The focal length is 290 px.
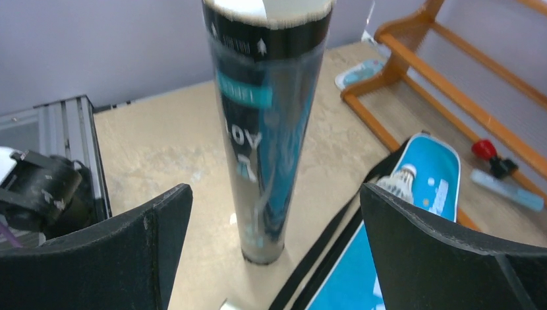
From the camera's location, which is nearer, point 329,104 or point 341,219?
point 341,219

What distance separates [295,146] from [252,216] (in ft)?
0.388

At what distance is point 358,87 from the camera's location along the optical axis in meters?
0.633

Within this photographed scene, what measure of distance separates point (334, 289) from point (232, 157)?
0.299 metres

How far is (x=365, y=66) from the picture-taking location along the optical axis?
0.715m

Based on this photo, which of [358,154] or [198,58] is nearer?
[358,154]

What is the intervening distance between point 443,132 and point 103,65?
72.3 cm

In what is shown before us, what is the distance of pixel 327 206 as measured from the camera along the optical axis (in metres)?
0.498

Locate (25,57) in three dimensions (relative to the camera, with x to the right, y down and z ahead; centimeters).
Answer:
(-44.1, -17.4, 51.4)

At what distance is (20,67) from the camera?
0.523 meters

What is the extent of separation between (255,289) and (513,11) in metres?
0.611

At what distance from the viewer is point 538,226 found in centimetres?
48.3

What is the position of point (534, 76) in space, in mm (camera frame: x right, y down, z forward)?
(432, -129, 461)

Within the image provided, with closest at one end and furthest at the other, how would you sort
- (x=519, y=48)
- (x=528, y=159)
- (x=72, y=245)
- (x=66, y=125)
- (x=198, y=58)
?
(x=72, y=245)
(x=528, y=159)
(x=519, y=48)
(x=66, y=125)
(x=198, y=58)

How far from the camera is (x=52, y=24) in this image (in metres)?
0.493

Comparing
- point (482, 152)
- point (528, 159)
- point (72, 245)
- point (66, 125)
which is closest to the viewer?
point (72, 245)

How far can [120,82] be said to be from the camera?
2.054ft

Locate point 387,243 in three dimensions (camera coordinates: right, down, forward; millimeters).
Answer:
(45, 35, 112)

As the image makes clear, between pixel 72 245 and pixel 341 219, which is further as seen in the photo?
pixel 341 219

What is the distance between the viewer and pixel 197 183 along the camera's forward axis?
51.4cm

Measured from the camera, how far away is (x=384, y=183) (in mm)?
464

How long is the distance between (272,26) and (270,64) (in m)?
0.019

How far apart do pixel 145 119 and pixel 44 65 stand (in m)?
0.196
